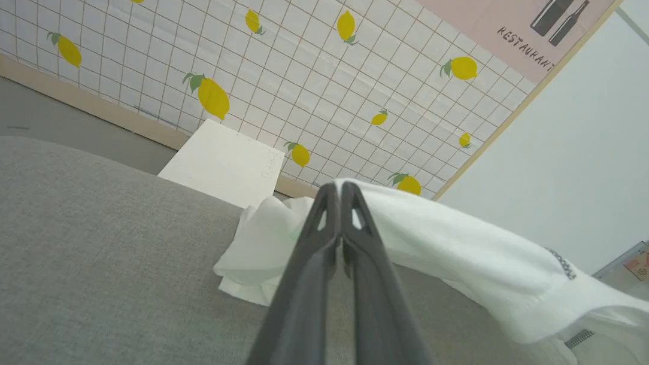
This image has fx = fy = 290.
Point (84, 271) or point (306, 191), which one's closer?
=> point (84, 271)
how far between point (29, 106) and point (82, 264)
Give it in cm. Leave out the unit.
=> 77.9
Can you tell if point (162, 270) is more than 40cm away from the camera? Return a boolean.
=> false
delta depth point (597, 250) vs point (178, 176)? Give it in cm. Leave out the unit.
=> 75.6
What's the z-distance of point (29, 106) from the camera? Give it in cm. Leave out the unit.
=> 68.4
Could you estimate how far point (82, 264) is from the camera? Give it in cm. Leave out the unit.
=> 19.5
